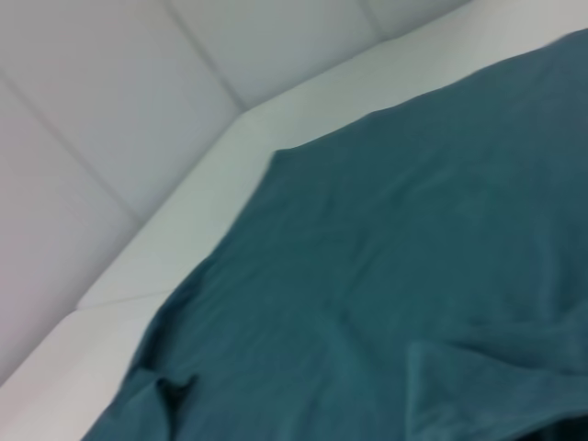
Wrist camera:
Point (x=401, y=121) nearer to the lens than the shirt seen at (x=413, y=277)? No
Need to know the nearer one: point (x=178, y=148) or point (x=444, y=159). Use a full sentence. Of point (x=178, y=148) and point (x=444, y=159), the camera is closer to point (x=444, y=159).
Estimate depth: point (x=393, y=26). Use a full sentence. The estimated depth of point (x=393, y=26) from the camera is 97.2 cm.
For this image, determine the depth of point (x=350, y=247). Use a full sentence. Point (x=350, y=247) has a depth from the camera of 51.2 cm.
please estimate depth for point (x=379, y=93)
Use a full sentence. The estimated depth of point (x=379, y=93) from the camera is 80.6 cm.
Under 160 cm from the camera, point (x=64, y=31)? Yes
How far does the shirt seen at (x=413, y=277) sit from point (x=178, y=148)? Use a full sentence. Point (x=178, y=148) and the shirt seen at (x=413, y=277) are 79.8 cm apart.
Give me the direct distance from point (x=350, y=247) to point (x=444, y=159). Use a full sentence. As the crow flies, point (x=350, y=247) to point (x=444, y=159) is 12.7 cm.
